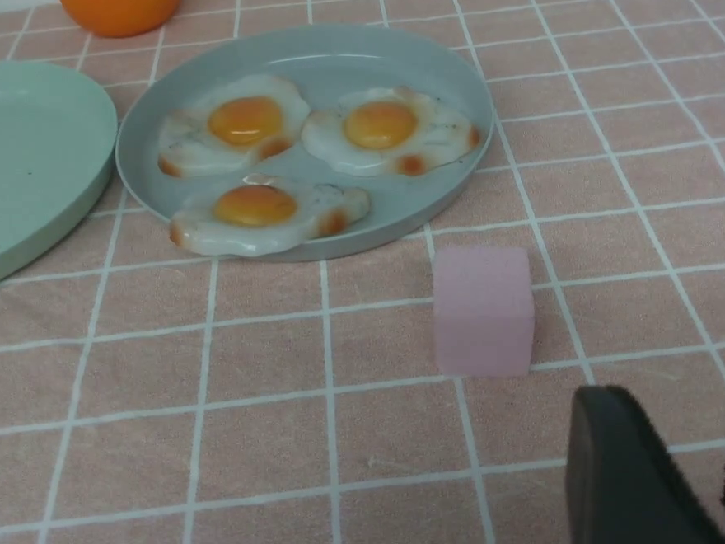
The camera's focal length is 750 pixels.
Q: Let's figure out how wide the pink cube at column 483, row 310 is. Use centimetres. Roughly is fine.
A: Roughly 3 centimeters.
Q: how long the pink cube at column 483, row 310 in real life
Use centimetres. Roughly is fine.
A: 5 centimeters or so.
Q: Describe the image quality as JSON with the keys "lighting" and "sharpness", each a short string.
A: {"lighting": "somewhat dim and even", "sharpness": "slightly soft"}
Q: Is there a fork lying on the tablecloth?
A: No, there isn't.
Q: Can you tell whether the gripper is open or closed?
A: It can't be told for certain, because only a dark part of what is likely the gripper shows at the lower right edge.
